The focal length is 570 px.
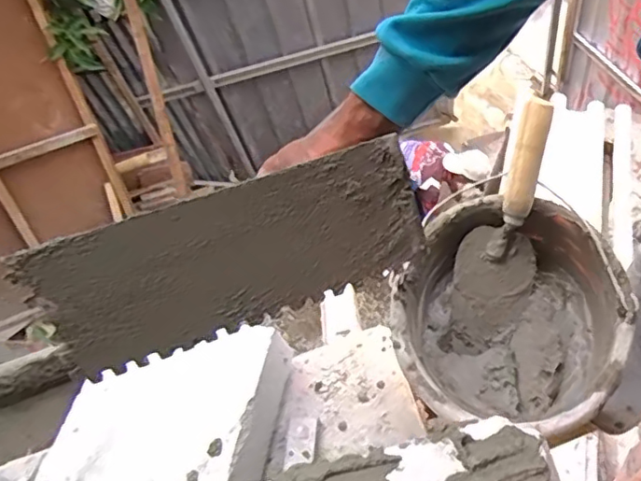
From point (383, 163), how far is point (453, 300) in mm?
279

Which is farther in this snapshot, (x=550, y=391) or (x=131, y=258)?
(x=550, y=391)

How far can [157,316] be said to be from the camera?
1.422 ft

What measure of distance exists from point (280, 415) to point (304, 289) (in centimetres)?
30.3

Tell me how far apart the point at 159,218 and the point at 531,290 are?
407mm

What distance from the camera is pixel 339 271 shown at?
434 mm

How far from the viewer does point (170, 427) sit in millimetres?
636

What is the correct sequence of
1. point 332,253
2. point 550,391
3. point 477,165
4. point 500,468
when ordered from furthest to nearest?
point 477,165 → point 550,391 → point 332,253 → point 500,468

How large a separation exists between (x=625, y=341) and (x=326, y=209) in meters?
0.32

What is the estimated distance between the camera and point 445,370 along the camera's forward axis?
23.84 inches

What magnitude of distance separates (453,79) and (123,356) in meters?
0.30

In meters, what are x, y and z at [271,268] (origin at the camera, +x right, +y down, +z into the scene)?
(-0.031, 0.017, 0.426)

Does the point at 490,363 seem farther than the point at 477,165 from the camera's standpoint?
No

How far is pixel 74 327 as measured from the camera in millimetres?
432

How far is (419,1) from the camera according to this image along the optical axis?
1.231ft

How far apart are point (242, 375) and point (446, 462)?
0.959ft

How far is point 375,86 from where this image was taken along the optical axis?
0.40 meters

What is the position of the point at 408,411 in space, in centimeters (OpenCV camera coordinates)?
(10.4, 18.8, 66.6)

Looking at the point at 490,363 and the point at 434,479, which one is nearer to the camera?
the point at 434,479

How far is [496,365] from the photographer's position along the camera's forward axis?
0.59m

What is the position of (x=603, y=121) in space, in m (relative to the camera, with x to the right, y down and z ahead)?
(1.054, -0.438, 1.944)

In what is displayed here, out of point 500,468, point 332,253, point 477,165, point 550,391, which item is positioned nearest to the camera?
point 500,468

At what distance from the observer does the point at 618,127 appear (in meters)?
1.93
